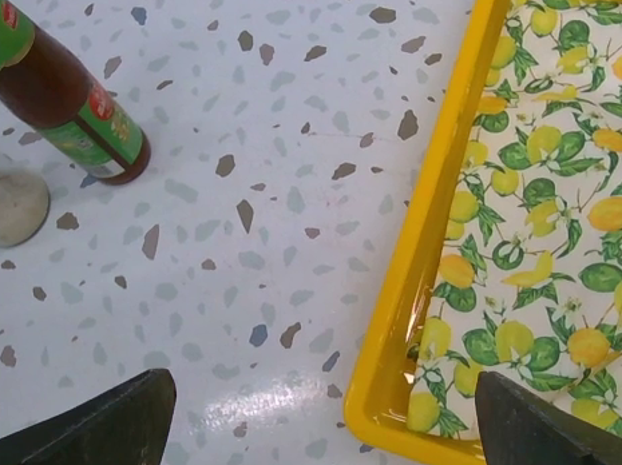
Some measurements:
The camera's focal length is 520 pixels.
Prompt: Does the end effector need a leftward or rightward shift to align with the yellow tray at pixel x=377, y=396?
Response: right

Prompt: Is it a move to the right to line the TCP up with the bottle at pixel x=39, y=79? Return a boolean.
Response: False

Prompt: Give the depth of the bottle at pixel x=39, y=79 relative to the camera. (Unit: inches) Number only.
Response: 11.7

